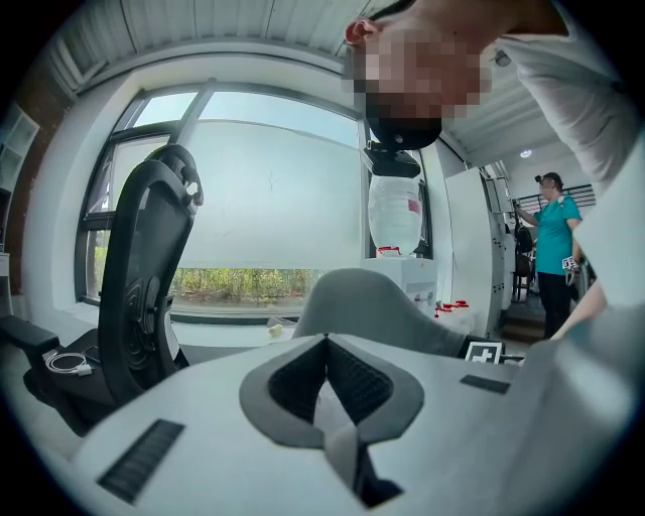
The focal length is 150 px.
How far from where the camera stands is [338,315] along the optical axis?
1.138 ft

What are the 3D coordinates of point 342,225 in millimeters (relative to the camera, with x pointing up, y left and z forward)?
(281, -162, 1245)

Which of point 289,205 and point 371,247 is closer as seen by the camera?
point 289,205

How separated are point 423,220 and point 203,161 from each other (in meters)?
2.258

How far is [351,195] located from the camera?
1.283 m

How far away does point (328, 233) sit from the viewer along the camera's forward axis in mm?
1200

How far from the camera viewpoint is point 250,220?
3.267 ft

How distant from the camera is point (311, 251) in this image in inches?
45.34

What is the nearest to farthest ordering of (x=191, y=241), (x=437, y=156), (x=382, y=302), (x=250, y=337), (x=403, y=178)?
(x=382, y=302) → (x=403, y=178) → (x=250, y=337) → (x=191, y=241) → (x=437, y=156)

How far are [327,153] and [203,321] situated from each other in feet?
5.432

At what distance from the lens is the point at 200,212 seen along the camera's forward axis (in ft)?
2.845

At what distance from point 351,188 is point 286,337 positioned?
4.169 ft

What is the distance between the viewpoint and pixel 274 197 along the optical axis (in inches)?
41.57

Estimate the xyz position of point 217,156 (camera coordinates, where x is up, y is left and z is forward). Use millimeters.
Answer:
(786, 811, 895)

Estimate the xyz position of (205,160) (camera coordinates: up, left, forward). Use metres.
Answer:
(0.749, 0.896, 0.862)

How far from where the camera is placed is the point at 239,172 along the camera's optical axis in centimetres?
96.1

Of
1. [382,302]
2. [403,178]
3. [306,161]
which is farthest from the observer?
[306,161]

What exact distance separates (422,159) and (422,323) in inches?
86.40

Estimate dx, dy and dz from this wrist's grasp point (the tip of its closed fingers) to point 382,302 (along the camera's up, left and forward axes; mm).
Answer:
(-67, -154, 278)

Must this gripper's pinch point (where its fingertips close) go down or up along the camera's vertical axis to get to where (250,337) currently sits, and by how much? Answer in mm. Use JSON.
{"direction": "down", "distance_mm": 385}

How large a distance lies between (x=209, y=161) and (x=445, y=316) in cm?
211.9

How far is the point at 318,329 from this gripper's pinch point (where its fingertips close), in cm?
23.4

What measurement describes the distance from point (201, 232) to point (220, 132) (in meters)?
0.858

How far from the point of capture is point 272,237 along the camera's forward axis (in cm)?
104.9

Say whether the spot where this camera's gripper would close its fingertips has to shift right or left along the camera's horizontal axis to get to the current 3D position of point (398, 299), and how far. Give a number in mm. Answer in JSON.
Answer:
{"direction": "right", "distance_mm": 208}

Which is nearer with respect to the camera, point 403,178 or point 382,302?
point 382,302

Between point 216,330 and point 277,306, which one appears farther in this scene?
point 277,306
